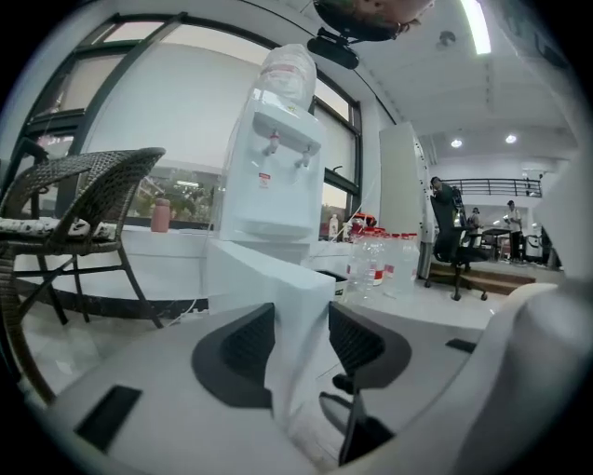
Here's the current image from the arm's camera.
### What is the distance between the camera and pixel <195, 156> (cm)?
72.0 cm.

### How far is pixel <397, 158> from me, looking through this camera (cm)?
121.7 cm.

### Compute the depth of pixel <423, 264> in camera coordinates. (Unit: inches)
51.2 in.

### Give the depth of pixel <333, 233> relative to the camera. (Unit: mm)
1040 mm.

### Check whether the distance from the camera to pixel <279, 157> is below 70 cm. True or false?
True.

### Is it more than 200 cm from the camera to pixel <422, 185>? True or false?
False.

